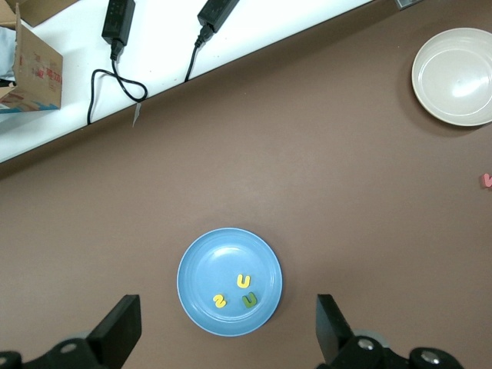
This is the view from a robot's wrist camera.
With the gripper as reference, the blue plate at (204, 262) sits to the left.
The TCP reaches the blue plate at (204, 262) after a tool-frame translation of 76 mm to the left, 119 mm down and 405 mm forward.
